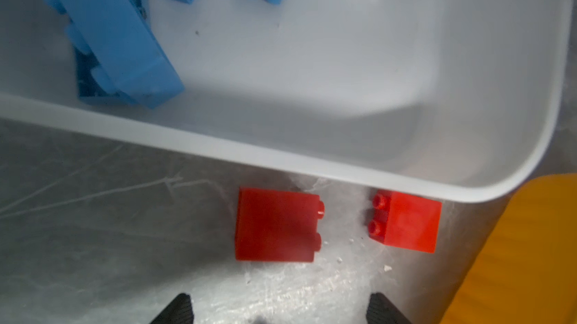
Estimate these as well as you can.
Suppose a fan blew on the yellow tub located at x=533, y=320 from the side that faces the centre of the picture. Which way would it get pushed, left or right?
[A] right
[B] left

[A]

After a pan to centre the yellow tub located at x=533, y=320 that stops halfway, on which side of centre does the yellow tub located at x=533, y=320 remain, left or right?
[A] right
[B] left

[A]

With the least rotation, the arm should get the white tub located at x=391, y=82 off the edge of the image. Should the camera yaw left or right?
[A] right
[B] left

[B]

